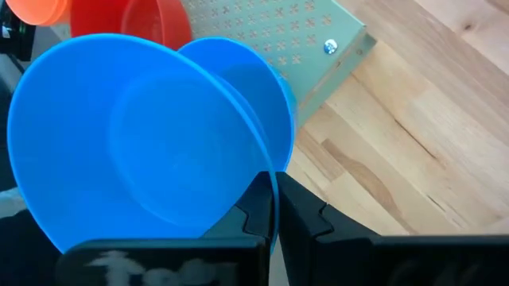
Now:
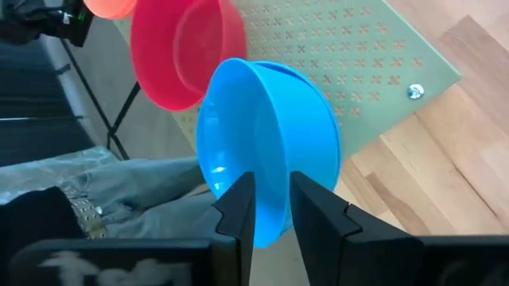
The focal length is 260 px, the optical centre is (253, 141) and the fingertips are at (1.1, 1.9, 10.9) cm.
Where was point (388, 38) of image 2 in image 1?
[300, 1]
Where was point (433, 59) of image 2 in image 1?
[339, 15]
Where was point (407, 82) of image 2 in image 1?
[322, 39]
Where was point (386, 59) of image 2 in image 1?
[301, 21]
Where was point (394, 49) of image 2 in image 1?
[306, 10]
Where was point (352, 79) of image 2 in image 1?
[276, 44]
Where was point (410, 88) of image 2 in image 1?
[326, 44]
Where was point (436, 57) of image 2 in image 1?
[341, 12]
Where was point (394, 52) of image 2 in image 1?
[307, 13]
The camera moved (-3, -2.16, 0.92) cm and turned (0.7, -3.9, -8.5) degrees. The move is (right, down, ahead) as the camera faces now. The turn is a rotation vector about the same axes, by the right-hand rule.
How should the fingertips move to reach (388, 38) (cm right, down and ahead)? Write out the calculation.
In image 1: (300, 1)
Lens distortion: small
Corrected for the turn = (300, 1) rotated by (-0.7, 3.9, 8.5) degrees = (338, 13)
Parallax in x = 338 - 388 = -50 px
Pixels from centre = 338 - 253 = 85 px
Depth = (focal length * move right - pixels from centre * move ahead) / parallax = (260 * (-3) - 85 * 0.92) / (-50) = (-780 - 78.2) / (-50) = -858.2 / (-50) = 17.2 cm
Right of the camera = (x - centre x) * depth / focal length = (388 - 253) * 17.2 / 260 = 8.9 cm
Down from the camera = (y - centre y) * depth / focal length = (38 - 141) * 17.2 / 260 = -6.8 cm
Offset = (right, down, depth) - fingertips = (8.9, -6.8, 17.2) - (1.1, 1.9, 10.9) = (7.8, -8.7, 6.3) cm
Between the fingers? no
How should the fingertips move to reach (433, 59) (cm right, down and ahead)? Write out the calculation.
In image 1: (339, 15)
Lens distortion: small
Corrected for the turn = (339, 15) rotated by (-0.7, 3.9, 8.5) degrees = (377, 31)
Parallax in x = 377 - 433 = -56 px
Pixels from centre = 377 - 253 = 124 px
Depth = (focal length * move right - pixels from centre * move ahead) / parallax = (260 * (-3) - 124 * 0.92) / (-56) = (-780 - 114.08) / (-56) = -894.08 / (-56) = 16.0 cm
Right of the camera = (x - centre x) * depth / focal length = (433 - 253) * 16.0 / 260 = 11.1 cm
Down from the camera = (y - centre y) * depth / focal length = (59 - 141) * 16.0 / 260 = -5.0 cm
Offset = (right, down, depth) - fingertips = (11.1, -5.0, 16.0) - (1.1, 1.9, 10.9) = (10.0, -6.9, 5.1) cm
Between the fingers? no
